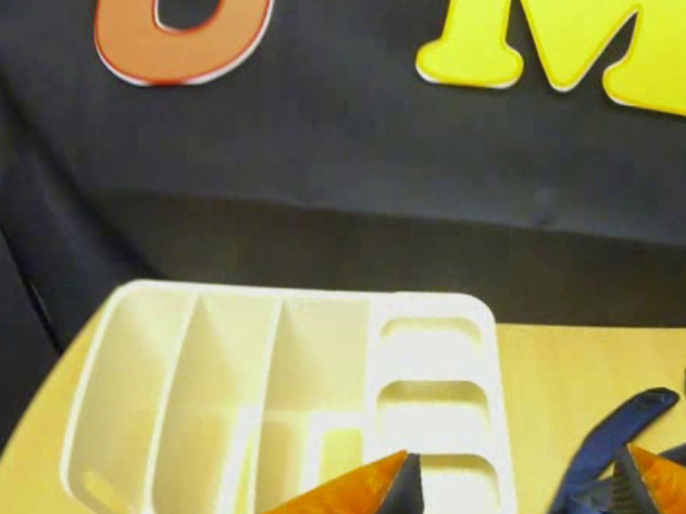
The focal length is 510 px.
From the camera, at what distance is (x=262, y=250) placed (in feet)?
2.093

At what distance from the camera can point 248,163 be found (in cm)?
57.2

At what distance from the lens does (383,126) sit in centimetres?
50.5

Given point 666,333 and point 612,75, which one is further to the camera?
point 666,333

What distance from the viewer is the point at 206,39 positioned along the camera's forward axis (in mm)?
505

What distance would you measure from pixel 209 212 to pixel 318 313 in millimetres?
280

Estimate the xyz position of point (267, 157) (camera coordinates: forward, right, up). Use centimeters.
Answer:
(56.1, -9.4, 12.8)

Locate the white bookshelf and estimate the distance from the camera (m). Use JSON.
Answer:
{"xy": [287, 404], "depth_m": 0.483}

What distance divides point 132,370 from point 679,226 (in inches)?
24.99

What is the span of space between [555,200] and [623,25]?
23.3 centimetres

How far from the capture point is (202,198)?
616mm

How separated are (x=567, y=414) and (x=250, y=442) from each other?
351mm

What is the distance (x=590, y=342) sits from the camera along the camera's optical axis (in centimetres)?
57.1

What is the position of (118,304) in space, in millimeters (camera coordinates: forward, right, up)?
(431, -219, -48)

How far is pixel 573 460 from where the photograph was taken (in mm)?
414

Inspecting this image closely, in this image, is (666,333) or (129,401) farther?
(666,333)

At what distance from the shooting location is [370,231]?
0.581 meters
